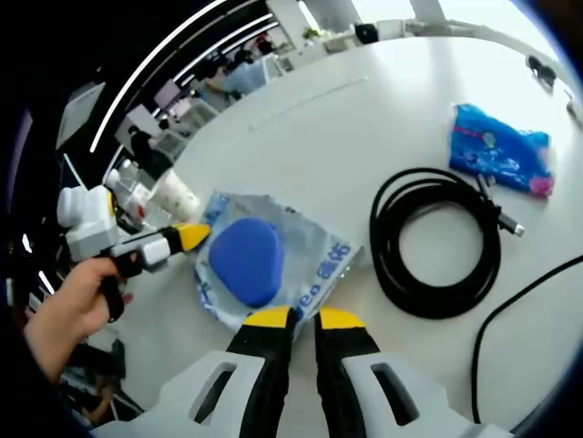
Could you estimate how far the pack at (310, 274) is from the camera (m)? approx. 0.124 metres
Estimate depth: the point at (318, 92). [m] approx. 0.369 metres
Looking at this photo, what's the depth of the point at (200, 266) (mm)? approx. 199 millimetres
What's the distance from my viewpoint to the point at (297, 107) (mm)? approx. 364 millimetres
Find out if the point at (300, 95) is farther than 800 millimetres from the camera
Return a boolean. false
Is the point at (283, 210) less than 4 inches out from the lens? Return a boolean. false
